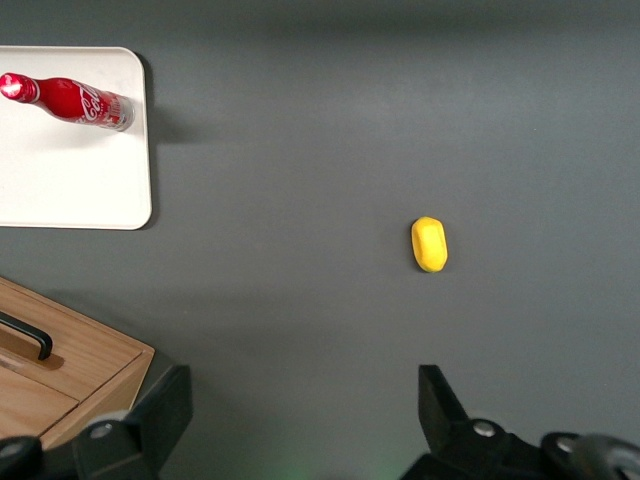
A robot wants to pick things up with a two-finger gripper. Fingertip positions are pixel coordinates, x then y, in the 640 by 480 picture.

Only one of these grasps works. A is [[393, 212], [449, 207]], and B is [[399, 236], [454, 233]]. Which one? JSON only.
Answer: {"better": "B", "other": "misses"}

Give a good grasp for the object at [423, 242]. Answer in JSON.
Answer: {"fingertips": [[406, 246], [449, 239]]}

